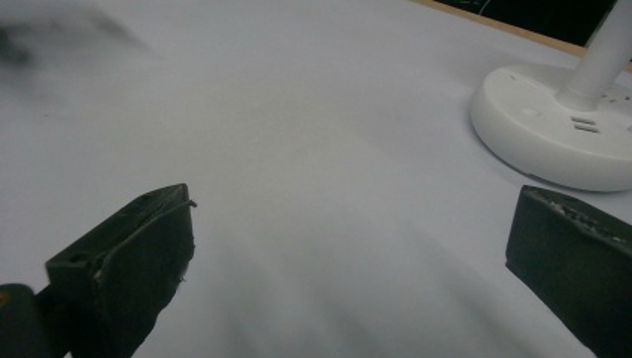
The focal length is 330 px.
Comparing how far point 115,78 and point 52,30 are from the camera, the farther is point 52,30.
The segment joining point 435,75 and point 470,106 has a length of 0.07 metres.
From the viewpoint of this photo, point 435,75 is 0.30 metres away.
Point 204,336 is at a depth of 0.13 metres.
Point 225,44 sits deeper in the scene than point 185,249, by 0.24 metres.
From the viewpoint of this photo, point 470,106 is 0.24 metres away.
